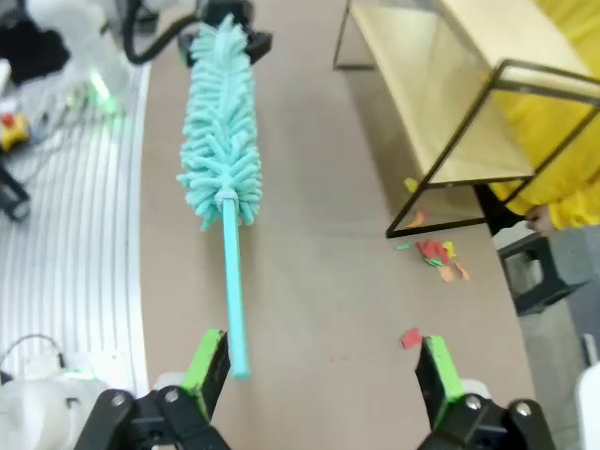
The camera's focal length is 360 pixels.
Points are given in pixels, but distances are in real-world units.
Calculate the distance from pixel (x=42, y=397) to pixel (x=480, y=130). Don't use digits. sixty-seven centimetres
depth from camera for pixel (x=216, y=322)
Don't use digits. fifty centimetres
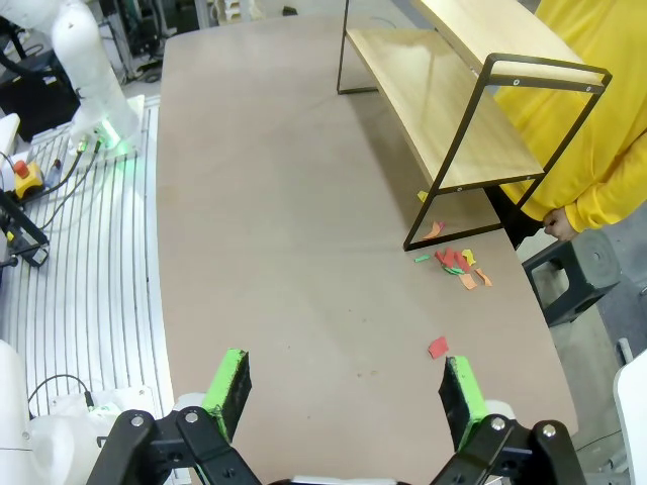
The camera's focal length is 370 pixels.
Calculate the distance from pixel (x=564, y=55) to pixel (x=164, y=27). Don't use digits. two hundred eight centimetres
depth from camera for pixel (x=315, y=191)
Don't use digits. sixty-two centimetres
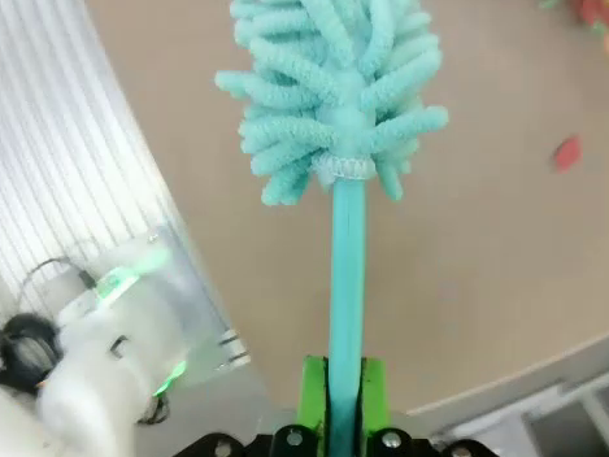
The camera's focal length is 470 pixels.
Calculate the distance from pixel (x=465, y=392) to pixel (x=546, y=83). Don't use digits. thirty-three centimetres
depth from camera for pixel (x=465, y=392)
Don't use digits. forty-eight centimetres
